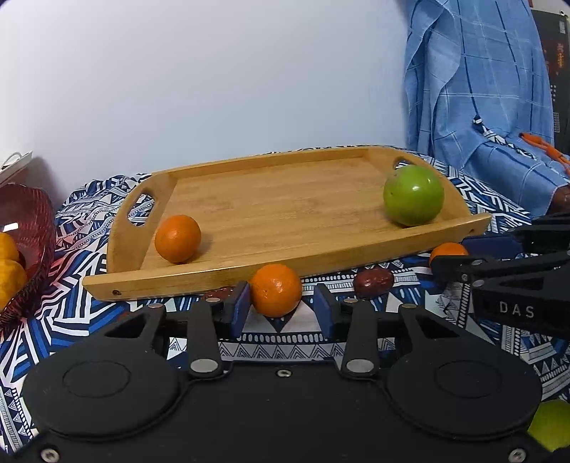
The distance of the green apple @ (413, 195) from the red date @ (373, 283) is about 90 mm.
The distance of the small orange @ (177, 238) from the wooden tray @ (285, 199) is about 139 mm.
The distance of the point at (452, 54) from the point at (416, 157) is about 377 mm.
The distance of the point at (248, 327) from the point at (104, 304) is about 133 mm.
